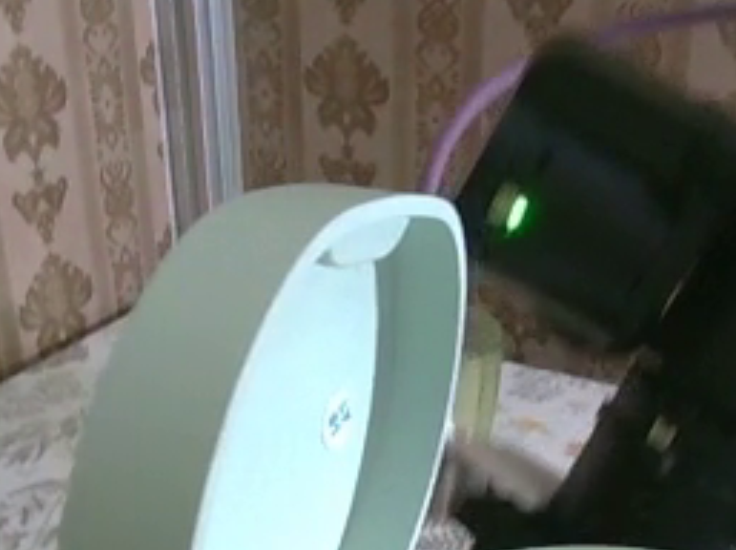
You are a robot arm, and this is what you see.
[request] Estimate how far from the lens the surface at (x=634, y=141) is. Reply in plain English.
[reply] 28.2 centimeters.
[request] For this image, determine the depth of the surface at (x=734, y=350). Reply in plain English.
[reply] Its depth is about 28.6 centimeters.
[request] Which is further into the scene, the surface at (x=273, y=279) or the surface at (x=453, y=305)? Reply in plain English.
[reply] I think the surface at (x=453, y=305).
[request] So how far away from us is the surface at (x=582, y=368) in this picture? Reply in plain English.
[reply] Its depth is about 79.5 centimeters.
